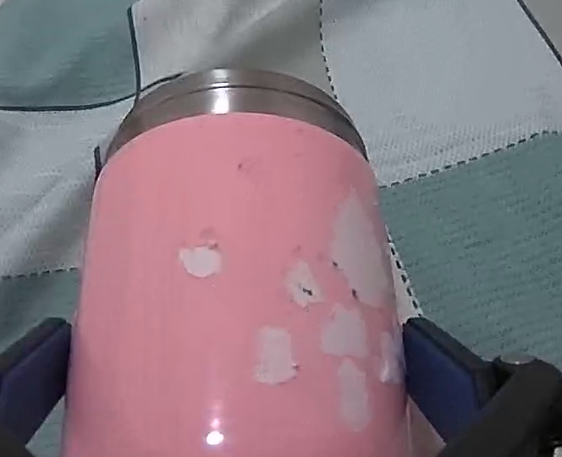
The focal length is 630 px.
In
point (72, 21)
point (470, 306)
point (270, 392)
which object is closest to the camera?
point (270, 392)

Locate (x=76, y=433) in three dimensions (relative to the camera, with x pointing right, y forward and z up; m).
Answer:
(-0.041, 0.120, -0.042)

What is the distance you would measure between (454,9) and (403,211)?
0.114m

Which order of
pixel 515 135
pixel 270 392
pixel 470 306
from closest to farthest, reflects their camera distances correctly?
pixel 270 392 → pixel 470 306 → pixel 515 135

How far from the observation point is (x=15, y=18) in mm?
295

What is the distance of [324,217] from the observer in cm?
13.6

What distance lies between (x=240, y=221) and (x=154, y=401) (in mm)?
41

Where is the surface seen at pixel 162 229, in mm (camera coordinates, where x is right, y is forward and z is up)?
(-25, 131, 0)

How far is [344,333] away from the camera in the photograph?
0.123 meters

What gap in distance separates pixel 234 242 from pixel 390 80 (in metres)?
0.149

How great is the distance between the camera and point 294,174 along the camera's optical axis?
13.9 centimetres

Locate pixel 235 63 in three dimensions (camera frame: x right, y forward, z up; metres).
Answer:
(-0.018, 0.256, 0.068)

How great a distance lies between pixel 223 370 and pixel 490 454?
53 mm

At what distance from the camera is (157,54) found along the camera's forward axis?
0.263 metres

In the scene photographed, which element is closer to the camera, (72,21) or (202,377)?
(202,377)

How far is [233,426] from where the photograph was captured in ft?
0.355

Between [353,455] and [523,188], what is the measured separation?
0.139 m

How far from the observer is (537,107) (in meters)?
0.236

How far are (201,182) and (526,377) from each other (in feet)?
0.254

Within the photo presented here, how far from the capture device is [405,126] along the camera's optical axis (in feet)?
0.784

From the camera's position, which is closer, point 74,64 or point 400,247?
point 400,247

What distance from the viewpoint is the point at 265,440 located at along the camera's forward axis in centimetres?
10.7

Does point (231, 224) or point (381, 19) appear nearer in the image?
point (231, 224)
